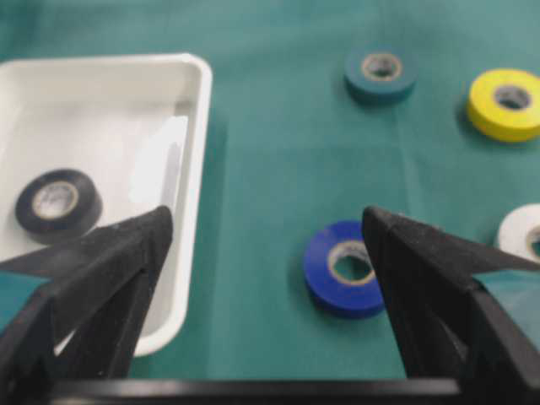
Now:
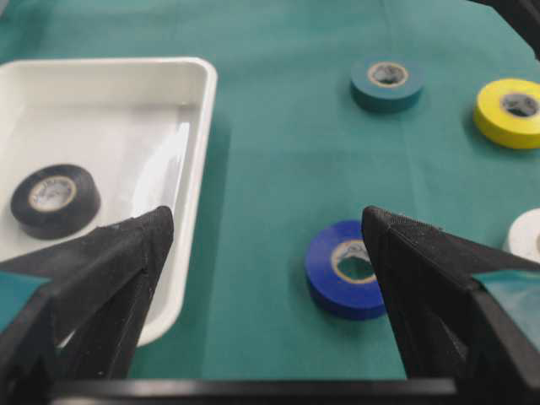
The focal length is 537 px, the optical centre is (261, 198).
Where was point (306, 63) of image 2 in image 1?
[300, 56]
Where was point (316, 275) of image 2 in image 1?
[314, 276]
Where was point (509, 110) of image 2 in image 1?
[501, 102]
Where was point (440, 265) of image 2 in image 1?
on the gripper
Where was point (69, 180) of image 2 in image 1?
[71, 186]
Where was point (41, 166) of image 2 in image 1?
[42, 171]
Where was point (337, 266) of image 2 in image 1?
[333, 266]
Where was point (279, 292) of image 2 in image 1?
[278, 293]
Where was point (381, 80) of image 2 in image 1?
[375, 72]
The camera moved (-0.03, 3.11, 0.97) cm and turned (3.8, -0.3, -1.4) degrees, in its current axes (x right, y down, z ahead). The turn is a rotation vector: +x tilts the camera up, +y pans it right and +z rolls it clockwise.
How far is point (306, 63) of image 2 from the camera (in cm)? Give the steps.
Same point in image 1: (300, 56)
Lens distortion: small
Without the rotation = (300, 56) rotated by (-3.8, 0.3, 1.4) degrees = (305, 94)
Parallax in y = 94 - 63 = 31 px
Pixels from centre = 94 - 198 = -104 px
Depth = (focal length * move down - pixels from centre * move ahead) / parallax = (537 * 3.11 - (-104) * 0.97) / 31 = (1670.07 - (-100.88)) / 31 = 1770.95 / 31 = 57.1 cm
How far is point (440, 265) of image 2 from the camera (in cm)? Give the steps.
Same point in image 1: it moves with the camera, so can't triangulate
Estimated depth: about 10.9 cm
